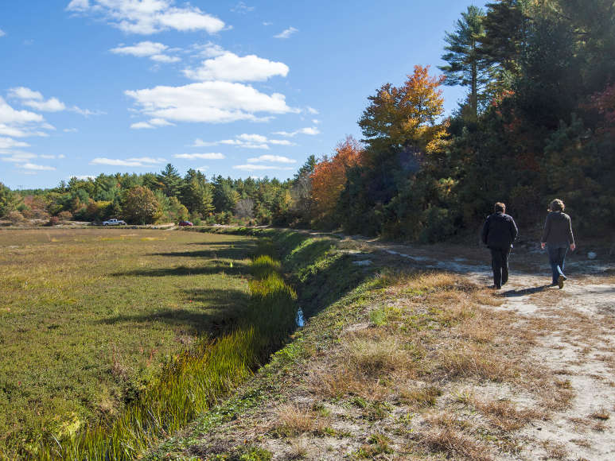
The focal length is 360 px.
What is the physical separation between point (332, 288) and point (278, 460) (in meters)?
10.5

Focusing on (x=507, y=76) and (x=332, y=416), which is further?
(x=507, y=76)

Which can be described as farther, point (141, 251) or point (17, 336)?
point (141, 251)

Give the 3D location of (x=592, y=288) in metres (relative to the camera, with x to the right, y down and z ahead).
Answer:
(6.80, 1.40, 8.45)

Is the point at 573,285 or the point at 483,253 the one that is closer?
the point at 573,285

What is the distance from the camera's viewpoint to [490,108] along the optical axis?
22.4 metres

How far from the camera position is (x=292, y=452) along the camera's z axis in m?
3.52

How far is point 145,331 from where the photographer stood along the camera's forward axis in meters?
9.68

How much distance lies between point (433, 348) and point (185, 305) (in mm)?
9401

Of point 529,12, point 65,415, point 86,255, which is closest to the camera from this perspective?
point 65,415

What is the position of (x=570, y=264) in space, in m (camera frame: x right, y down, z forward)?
(8.95, 1.15, 12.05)

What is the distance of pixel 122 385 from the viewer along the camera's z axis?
6.99 meters

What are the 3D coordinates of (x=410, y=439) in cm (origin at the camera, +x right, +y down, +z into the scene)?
(102, 207, 352)

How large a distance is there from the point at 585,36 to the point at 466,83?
79.4ft

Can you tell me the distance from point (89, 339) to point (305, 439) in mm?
7319

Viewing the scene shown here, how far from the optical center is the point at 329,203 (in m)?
50.3

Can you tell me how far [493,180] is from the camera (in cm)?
2065

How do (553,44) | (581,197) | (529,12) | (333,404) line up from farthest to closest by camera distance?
1. (529,12)
2. (553,44)
3. (581,197)
4. (333,404)

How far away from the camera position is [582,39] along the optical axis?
18.0m

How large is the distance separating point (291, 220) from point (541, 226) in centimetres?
5135

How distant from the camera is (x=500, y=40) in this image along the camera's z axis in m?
31.9

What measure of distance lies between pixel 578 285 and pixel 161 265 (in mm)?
20573

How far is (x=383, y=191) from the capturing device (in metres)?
33.5
